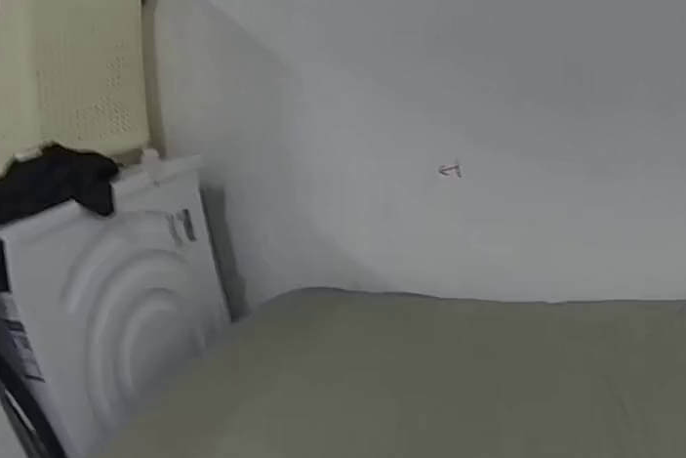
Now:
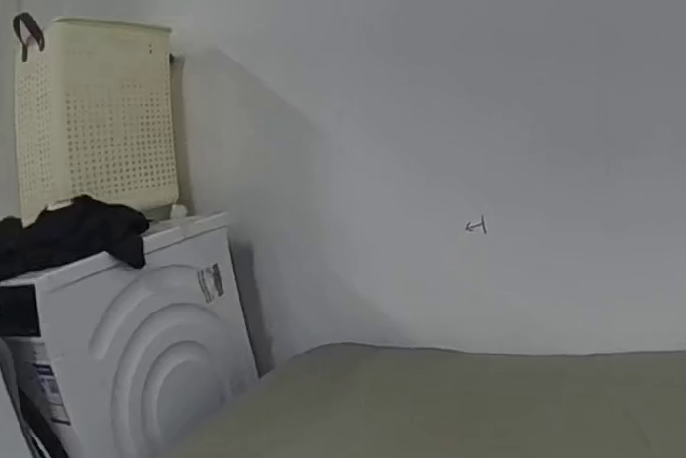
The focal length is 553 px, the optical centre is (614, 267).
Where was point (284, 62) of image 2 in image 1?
[258, 2]
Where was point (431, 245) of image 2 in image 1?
[406, 189]
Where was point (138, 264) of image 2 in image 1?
[107, 212]
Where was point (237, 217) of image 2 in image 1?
[208, 160]
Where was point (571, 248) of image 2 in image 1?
[547, 195]
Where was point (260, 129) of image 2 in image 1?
[233, 70]
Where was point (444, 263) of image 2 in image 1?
[418, 207]
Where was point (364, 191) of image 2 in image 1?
[338, 134]
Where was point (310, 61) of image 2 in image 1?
[285, 0]
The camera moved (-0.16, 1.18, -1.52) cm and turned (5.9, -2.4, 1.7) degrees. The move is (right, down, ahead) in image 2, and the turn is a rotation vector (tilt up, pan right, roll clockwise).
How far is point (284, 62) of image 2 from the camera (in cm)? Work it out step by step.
Match in image 1: (258, 2)
Lens distortion: too large to triangulate
Estimated depth ≈ 109.9 cm
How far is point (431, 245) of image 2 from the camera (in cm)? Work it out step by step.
Match in image 1: (406, 189)
Lens distortion: too large to triangulate
Estimated depth ≈ 118.5 cm
